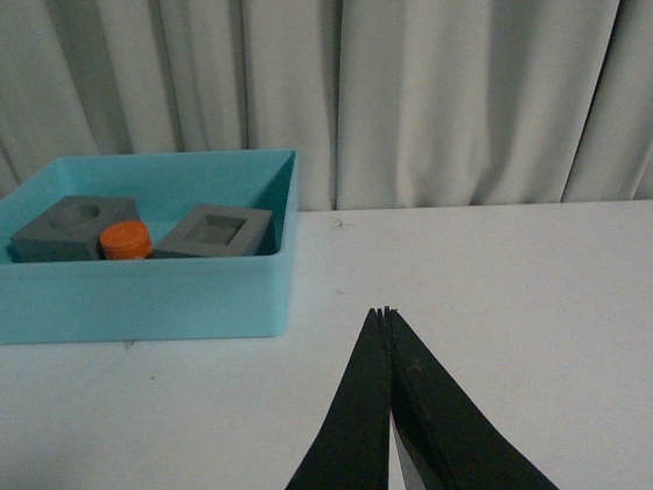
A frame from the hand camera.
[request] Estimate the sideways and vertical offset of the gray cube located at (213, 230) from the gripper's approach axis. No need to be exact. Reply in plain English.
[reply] The gripper should go 0.13 meters left and 0.19 meters down.
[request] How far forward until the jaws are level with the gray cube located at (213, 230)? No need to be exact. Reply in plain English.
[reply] I'd say 0.34 meters.
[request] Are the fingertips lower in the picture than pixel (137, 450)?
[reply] No.
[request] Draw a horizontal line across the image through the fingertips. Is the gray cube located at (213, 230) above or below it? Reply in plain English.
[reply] The gray cube located at (213, 230) appears above the fingertips in the image.
